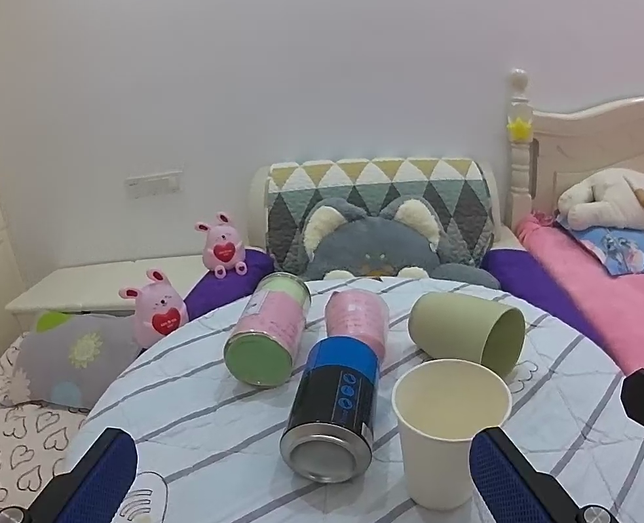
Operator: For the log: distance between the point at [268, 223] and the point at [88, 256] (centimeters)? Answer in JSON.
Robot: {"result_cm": 95.4}
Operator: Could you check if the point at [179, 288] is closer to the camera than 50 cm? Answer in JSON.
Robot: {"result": false}
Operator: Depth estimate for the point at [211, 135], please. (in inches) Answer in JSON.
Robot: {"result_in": 51.9}
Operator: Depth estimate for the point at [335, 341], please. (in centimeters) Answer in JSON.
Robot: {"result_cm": 33.6}
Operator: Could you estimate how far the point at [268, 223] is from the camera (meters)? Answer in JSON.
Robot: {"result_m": 1.197}
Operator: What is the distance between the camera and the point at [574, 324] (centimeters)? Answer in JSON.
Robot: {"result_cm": 68.8}
